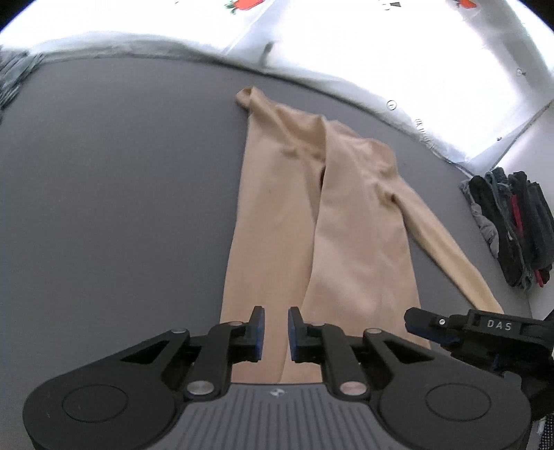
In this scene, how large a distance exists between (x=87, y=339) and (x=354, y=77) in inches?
26.35

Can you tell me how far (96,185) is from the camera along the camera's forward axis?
8.73 inches

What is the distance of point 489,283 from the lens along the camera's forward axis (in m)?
0.423

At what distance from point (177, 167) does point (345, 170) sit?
21.0 cm

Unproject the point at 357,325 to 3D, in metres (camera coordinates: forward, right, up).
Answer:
(0.230, 0.077, -0.067)

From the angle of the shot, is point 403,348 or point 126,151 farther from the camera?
point 126,151

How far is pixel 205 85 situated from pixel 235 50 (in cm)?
14.5

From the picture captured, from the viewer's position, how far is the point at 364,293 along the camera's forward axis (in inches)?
10.03

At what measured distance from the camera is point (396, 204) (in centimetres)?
36.3

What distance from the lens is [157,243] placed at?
219mm

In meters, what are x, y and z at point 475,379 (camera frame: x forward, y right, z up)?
(0.050, 0.055, -0.035)

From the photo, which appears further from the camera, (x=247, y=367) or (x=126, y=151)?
(x=126, y=151)

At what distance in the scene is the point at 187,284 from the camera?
21.3 cm

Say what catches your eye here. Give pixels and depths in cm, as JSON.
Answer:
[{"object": "beige garment", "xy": [350, 222], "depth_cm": 29.0}, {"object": "dark grey tabletop", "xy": [121, 208], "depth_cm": 22.1}]

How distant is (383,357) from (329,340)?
2.2 cm

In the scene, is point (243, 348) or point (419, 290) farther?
point (419, 290)

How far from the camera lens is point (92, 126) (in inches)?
10.04

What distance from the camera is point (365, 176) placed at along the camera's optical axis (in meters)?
0.374
